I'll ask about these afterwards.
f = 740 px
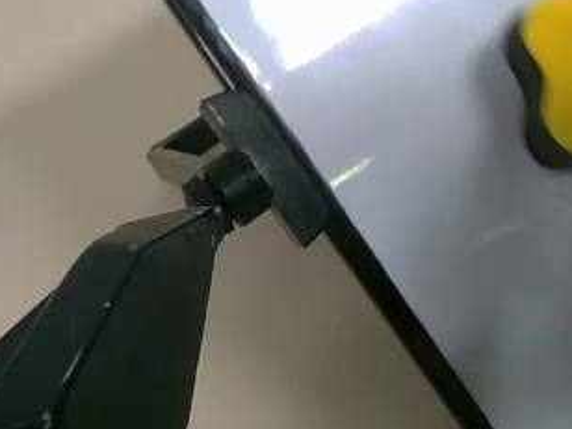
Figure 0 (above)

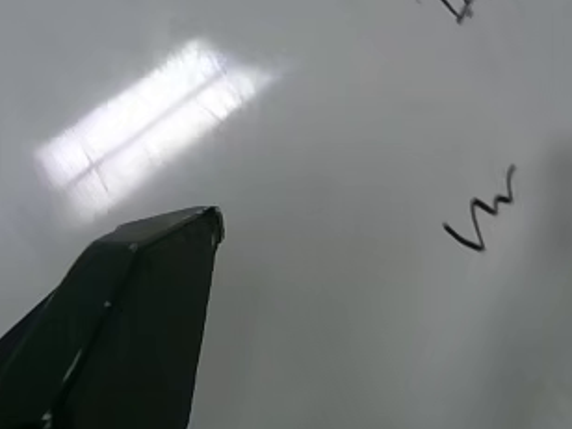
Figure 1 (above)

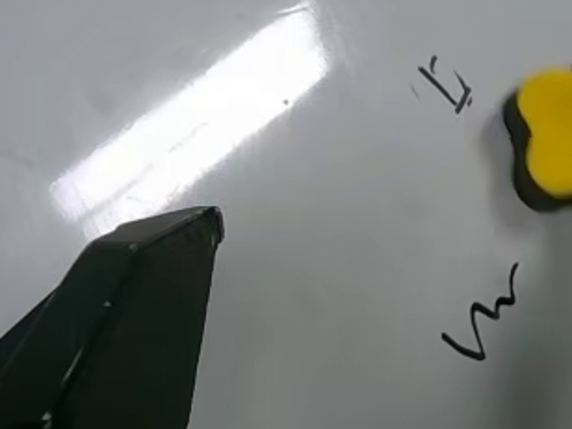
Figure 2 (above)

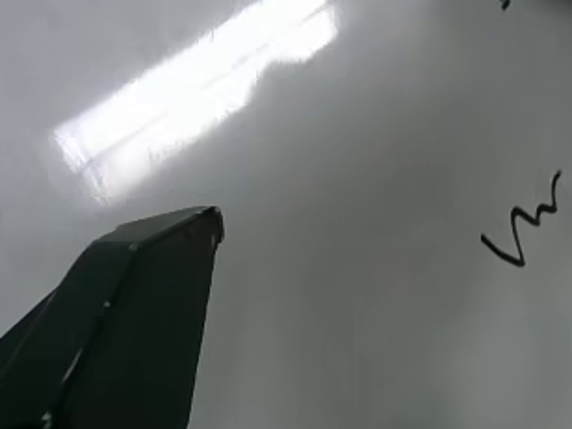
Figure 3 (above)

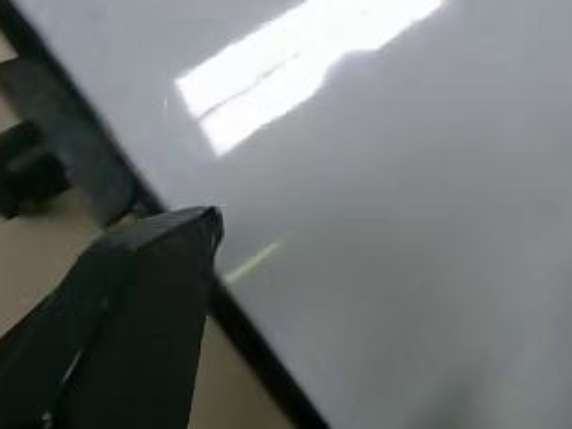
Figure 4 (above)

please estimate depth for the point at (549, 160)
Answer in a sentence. The z-distance from the camera to the point at (549, 160) is 14.0 centimetres.
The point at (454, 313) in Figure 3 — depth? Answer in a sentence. The point at (454, 313) in Figure 3 has a depth from the camera of 15.1 centimetres.
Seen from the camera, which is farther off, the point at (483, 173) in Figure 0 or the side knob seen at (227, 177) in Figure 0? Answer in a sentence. Of the point at (483, 173) in Figure 0 and the side knob seen at (227, 177) in Figure 0, the camera is farther from the point at (483, 173) in Figure 0.
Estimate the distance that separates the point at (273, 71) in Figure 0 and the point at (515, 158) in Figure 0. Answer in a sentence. The point at (273, 71) in Figure 0 and the point at (515, 158) in Figure 0 are 4.7 centimetres apart.
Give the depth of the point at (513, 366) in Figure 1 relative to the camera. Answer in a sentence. The depth at the point at (513, 366) in Figure 1 is 19.7 centimetres.
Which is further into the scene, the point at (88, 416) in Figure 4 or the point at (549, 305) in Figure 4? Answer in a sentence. Given the point at (88, 416) in Figure 4 and the point at (549, 305) in Figure 4, the farther one from the lens is the point at (549, 305) in Figure 4.
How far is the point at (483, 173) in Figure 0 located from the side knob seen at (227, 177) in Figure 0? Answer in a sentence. distance from the point at (483, 173) in Figure 0 to the side knob seen at (227, 177) in Figure 0 is roughly 4.9 centimetres
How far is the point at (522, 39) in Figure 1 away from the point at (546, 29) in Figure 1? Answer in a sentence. A string stretched from the point at (522, 39) in Figure 1 to the point at (546, 29) in Figure 1 would measure 1.4 centimetres.
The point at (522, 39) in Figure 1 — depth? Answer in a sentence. Measured from the camera, the point at (522, 39) in Figure 1 is 22.8 centimetres away.
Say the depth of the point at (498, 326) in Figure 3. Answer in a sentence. Relative to the camera, the point at (498, 326) in Figure 3 sits at a depth of 15.3 centimetres.
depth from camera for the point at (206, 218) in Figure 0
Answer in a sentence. The photo places the point at (206, 218) in Figure 0 at a depth of 10.3 centimetres.
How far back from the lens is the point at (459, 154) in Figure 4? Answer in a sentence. From where the picture was taken, the point at (459, 154) in Figure 4 is about 13.5 centimetres away.
